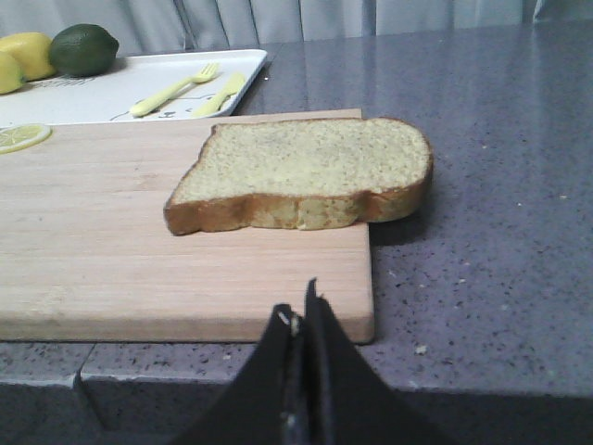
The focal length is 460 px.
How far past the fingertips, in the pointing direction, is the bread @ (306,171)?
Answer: About 149 millimetres
